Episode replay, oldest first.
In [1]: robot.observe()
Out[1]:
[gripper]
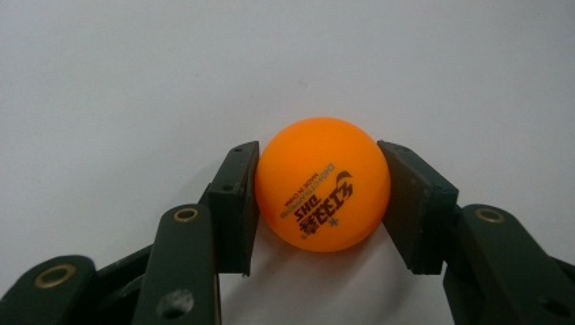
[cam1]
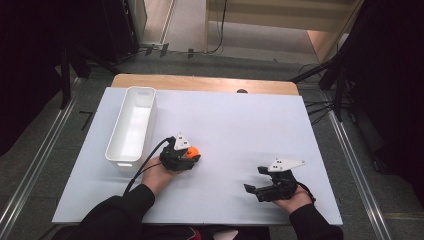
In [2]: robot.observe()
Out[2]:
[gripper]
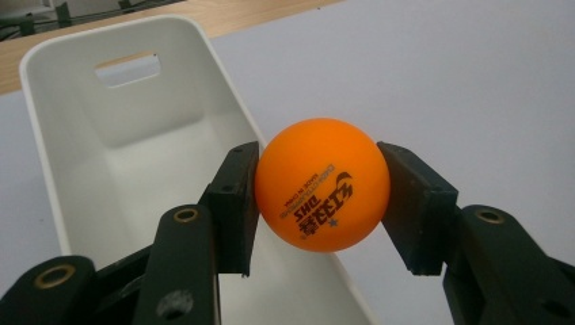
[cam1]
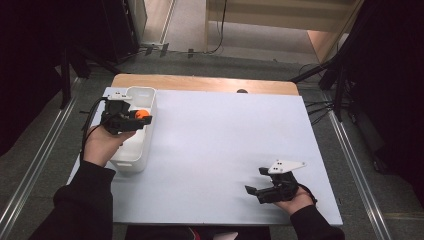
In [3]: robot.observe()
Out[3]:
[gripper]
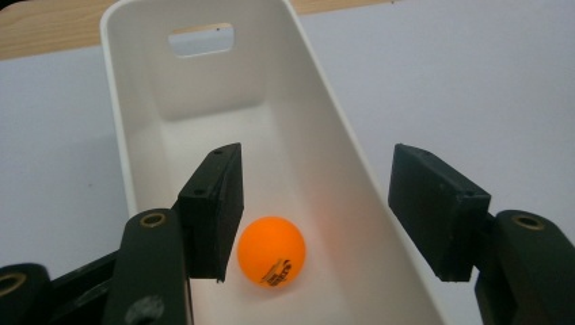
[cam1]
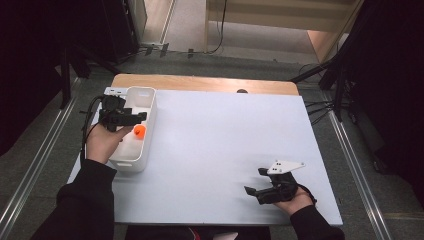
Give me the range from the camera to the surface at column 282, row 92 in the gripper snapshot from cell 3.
I'd estimate 21.1 cm.
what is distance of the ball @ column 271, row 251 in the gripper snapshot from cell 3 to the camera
Its depth is about 17.3 cm.
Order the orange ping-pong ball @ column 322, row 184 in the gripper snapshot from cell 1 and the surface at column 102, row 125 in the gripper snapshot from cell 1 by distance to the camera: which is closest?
Pretty sure it's the orange ping-pong ball @ column 322, row 184 in the gripper snapshot from cell 1.
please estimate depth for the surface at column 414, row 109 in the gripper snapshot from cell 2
About 30.3 cm from the camera.
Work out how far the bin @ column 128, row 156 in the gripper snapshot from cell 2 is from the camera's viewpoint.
Maybe 24.7 cm.
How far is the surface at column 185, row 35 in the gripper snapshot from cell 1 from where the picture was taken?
The camera is 15.4 cm from the surface at column 185, row 35 in the gripper snapshot from cell 1.
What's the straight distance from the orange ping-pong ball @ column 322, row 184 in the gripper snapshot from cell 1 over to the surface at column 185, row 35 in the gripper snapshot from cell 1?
Approximately 13.1 cm.
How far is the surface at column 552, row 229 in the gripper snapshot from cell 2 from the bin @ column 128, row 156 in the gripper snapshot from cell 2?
Best guess: 36.8 cm.
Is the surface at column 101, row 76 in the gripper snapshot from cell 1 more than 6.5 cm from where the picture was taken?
Yes
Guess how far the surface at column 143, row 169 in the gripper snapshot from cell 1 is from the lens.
11.5 cm.
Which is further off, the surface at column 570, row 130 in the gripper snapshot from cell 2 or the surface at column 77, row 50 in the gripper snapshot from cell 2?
The surface at column 570, row 130 in the gripper snapshot from cell 2, I'd say.
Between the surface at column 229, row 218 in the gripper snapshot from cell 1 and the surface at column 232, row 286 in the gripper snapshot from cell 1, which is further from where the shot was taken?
The farther one is the surface at column 232, row 286 in the gripper snapshot from cell 1.
